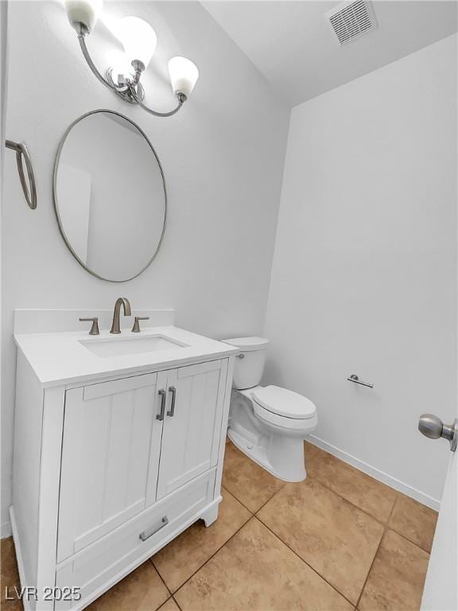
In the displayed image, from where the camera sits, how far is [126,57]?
1.16 metres

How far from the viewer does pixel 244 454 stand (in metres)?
1.82

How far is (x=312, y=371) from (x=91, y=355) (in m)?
1.55

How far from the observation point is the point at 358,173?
5.89 feet

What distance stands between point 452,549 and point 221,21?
2.28 meters

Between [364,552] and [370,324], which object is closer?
[364,552]

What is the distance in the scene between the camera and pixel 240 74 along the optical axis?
171 cm

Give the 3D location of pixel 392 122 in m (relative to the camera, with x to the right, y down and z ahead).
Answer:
(0.99, -1.10, 1.66)

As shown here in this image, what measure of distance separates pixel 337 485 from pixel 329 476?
8cm

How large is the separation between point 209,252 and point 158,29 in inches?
42.6

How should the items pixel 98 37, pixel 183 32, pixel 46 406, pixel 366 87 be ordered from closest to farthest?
pixel 46 406 < pixel 98 37 < pixel 183 32 < pixel 366 87

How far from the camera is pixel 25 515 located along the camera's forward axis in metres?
0.93

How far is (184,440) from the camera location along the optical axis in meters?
1.08

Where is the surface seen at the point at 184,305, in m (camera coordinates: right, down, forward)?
(-0.26, 0.00, 1.65)

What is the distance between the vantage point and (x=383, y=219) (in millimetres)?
1699

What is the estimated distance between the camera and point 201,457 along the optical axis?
3.84 ft

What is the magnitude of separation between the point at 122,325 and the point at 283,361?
130 cm

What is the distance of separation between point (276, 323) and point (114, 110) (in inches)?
65.8

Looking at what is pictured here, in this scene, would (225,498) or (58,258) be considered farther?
(225,498)

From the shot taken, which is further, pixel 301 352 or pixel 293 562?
pixel 301 352

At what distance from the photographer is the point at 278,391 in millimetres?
1829

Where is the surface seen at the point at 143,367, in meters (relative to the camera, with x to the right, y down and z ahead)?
(-0.28, 0.20, 0.89)

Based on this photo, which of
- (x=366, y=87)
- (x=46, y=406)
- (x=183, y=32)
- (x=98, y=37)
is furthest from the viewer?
(x=366, y=87)
